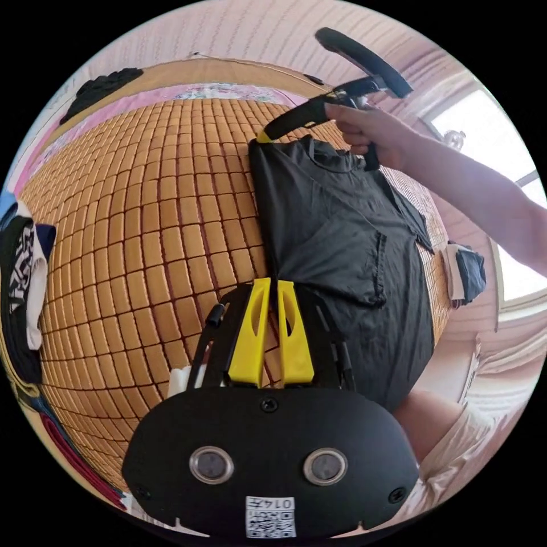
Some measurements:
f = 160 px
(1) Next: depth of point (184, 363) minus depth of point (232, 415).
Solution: 10.1 centimetres
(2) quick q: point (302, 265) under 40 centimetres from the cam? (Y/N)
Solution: Y
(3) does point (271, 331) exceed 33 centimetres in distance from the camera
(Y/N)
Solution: N
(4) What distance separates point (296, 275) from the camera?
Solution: 21.6 centimetres
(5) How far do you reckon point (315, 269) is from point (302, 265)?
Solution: 2.1 centimetres
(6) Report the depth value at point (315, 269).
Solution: 22.6 centimetres
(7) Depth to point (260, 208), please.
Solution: 21.4 centimetres
